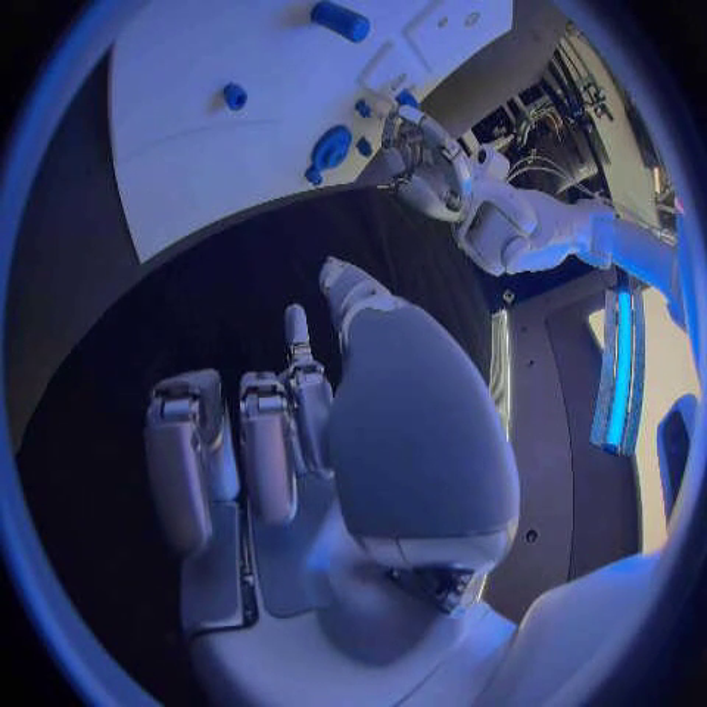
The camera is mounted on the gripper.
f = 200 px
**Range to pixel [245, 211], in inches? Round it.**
It's roughly 8 in from the lens.

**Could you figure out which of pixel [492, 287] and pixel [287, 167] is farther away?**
Probably pixel [492, 287].

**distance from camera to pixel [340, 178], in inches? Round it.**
13 in from the camera.

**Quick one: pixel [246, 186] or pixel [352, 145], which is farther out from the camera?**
Pixel [352, 145] is the farther one.

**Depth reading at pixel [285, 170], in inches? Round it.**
Roughly 8 in from the viewpoint.

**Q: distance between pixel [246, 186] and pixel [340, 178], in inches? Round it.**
It's about 8 in.

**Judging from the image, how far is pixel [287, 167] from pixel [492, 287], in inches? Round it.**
Around 117 in, point to point.

